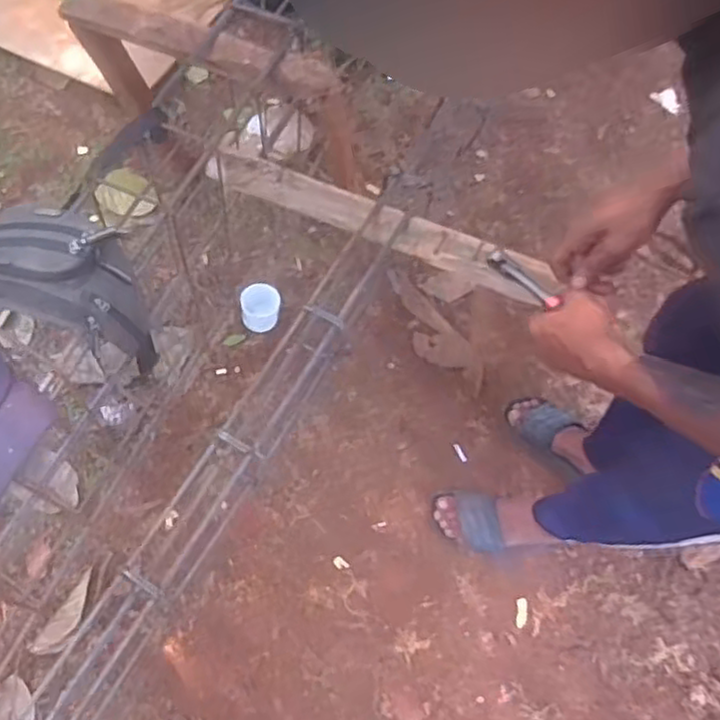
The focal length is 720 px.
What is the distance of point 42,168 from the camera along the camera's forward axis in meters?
1.553

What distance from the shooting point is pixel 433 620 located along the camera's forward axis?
1285 mm

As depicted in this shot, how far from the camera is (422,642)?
1.266 m

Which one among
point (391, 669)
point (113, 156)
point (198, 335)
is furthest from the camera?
point (198, 335)

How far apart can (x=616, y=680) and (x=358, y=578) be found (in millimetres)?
451

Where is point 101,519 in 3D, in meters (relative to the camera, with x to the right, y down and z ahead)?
(-0.468, 0.288, 1.237)

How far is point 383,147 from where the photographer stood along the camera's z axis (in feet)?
5.496

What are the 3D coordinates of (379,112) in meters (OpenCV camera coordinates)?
(0.035, -0.590, 1.739)

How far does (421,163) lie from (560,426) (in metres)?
0.660

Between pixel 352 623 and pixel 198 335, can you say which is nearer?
pixel 352 623

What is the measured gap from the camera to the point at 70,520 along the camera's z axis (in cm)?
122.3

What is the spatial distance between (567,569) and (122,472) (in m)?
0.814

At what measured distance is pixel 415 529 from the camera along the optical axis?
1.346 metres

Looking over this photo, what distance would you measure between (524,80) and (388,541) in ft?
3.957

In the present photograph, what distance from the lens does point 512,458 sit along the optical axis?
141.6cm

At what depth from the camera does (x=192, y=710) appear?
3.786 ft

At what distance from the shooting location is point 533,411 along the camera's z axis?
1.435 meters

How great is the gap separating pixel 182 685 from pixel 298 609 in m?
0.232

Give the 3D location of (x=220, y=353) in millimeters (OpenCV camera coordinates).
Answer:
(-284, -12, 1414)

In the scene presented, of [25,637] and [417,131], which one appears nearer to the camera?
[25,637]

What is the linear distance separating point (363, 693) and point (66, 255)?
2.839ft

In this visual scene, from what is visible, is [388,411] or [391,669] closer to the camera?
[391,669]

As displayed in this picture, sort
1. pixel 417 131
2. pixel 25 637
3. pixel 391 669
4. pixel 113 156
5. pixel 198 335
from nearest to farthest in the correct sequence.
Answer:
pixel 113 156 < pixel 25 637 < pixel 391 669 < pixel 198 335 < pixel 417 131
